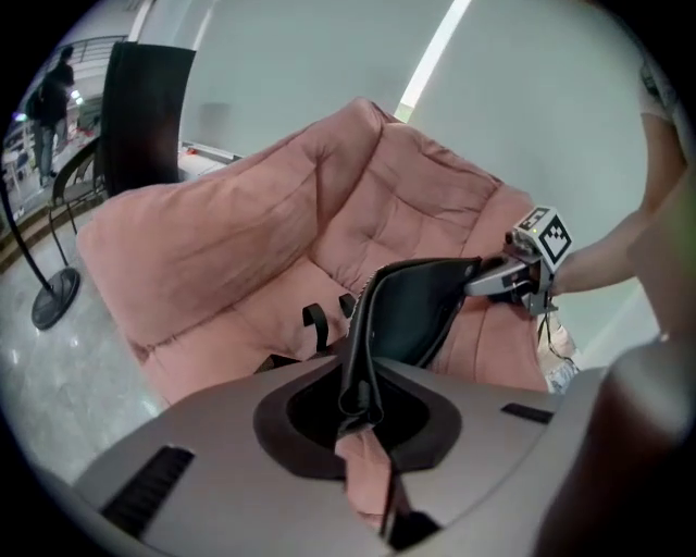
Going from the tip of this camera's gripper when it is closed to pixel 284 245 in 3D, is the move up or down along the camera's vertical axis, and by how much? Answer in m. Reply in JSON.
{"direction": "up", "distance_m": 0.111}

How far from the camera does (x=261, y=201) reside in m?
0.223

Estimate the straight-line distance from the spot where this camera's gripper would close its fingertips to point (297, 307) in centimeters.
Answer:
21.0

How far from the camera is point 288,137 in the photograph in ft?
0.911

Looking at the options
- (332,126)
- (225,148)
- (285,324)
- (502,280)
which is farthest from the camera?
(225,148)

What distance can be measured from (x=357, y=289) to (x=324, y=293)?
98 mm

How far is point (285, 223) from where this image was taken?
0.888ft

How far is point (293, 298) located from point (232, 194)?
200mm

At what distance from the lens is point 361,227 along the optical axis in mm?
419

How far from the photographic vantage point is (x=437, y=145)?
35.5cm

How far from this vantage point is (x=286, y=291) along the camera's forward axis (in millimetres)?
296

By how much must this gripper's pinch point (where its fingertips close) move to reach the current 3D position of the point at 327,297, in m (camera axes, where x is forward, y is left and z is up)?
(0.241, 0.055, 0.010)

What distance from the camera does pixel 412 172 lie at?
38.6 cm

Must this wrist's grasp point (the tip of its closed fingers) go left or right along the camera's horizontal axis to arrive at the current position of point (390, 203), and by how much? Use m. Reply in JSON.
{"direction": "right", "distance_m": 0.107}

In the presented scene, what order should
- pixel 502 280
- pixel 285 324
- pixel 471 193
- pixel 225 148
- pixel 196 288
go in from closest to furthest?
1. pixel 196 288
2. pixel 502 280
3. pixel 285 324
4. pixel 471 193
5. pixel 225 148

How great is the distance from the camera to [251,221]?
0.684ft

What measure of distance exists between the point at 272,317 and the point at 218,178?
0.231m

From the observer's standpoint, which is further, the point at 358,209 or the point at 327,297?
the point at 358,209

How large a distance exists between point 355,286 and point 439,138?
609 millimetres

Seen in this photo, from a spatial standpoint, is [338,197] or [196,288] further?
[338,197]

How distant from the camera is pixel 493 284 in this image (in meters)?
0.196

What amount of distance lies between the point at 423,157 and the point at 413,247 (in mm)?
254

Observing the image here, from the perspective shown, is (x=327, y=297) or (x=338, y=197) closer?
(x=327, y=297)

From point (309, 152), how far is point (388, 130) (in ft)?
0.868

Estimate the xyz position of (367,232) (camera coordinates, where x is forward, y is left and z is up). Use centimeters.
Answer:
(42.6, -4.6, 12.0)

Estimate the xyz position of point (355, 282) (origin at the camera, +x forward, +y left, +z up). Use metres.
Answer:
(0.414, -0.014, -0.012)

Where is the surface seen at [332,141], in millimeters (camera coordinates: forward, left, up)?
(318, 40, 317)
